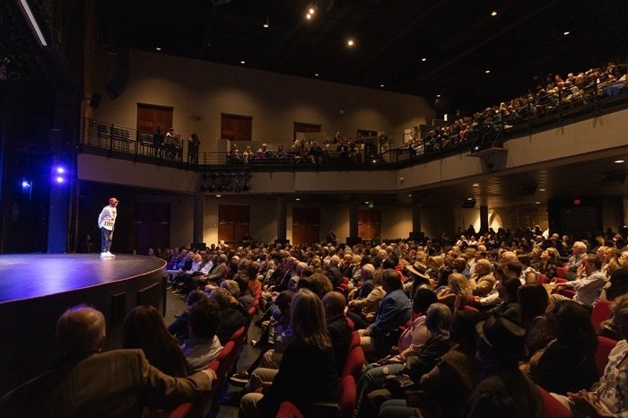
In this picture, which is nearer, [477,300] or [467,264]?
[477,300]

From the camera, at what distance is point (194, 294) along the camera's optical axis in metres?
3.75

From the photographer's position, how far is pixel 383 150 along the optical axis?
1778 centimetres

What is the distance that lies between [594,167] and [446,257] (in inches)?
246

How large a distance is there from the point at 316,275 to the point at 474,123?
10.4m

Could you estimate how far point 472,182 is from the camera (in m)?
13.2

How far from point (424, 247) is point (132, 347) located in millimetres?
11672

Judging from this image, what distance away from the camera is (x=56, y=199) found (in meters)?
11.0

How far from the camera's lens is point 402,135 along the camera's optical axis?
62.0 feet

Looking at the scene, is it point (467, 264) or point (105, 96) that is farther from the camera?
point (105, 96)

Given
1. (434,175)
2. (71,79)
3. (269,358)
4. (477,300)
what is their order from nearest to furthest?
(269,358), (477,300), (71,79), (434,175)

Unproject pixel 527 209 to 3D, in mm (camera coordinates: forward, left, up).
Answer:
(21312, -10806, -23)

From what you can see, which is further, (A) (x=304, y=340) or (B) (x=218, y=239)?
(B) (x=218, y=239)

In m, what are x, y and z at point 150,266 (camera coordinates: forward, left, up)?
(6.18, 2.40, -0.85)

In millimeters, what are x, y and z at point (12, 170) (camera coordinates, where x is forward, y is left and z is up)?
(10320, 7383, 932)

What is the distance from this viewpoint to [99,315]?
187 cm

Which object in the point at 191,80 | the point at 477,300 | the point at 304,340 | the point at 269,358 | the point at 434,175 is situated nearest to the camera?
the point at 304,340

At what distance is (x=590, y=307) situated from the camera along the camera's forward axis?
156 inches

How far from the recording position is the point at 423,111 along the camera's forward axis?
22.3 meters

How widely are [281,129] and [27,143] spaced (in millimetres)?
10832

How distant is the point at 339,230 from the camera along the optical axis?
21.2 metres

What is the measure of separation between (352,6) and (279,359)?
43.1 ft

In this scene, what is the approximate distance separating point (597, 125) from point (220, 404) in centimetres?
913
